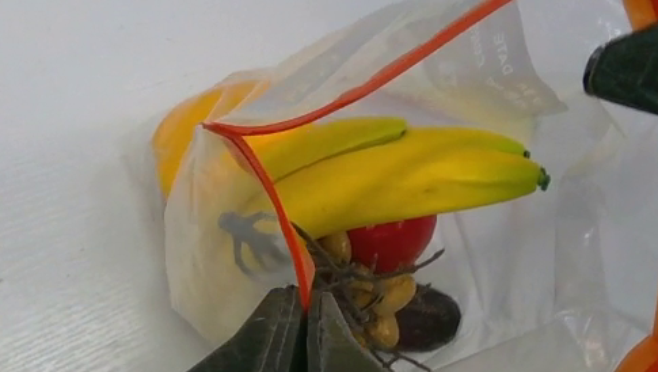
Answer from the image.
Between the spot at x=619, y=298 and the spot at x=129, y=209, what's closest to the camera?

The spot at x=129, y=209

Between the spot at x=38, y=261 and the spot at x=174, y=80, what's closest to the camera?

The spot at x=38, y=261

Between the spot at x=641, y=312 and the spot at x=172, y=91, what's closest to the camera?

The spot at x=172, y=91

